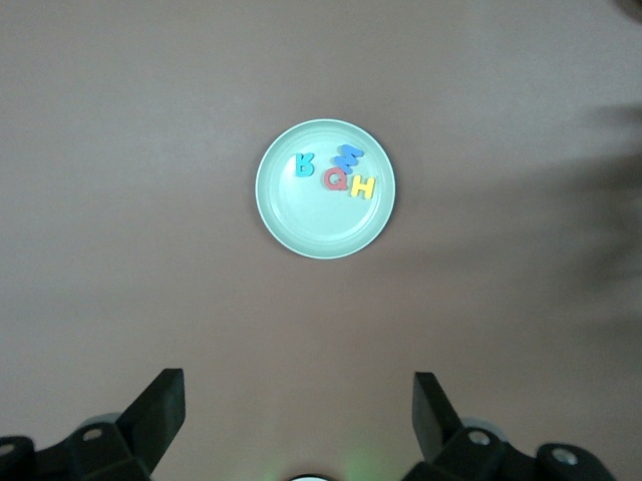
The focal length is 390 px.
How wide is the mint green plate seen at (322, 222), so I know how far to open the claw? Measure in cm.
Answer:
about 20.0 centimetres
